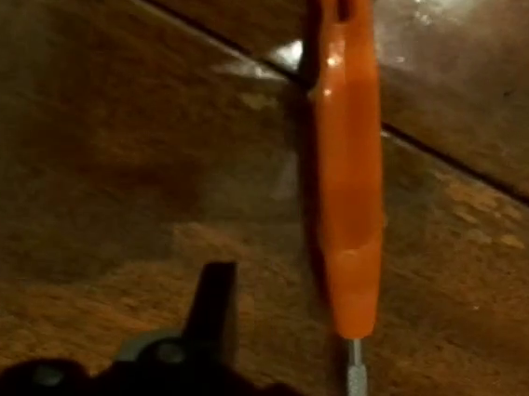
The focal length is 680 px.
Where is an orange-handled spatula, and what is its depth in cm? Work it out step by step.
Pixel: (349, 175)
Endpoints: (315, 195), (383, 192)
Size in the image = sqrt((383 - 315)^2 + (195 - 192)^2) = 68 px
Physical size ≈ 1.8 cm
Distance from the camera = focal length * physical size / size in the image = 680 * 1.8 / 68 = 18.0 cm
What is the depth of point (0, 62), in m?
0.158
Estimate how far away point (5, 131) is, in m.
0.164
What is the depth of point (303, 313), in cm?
20.5
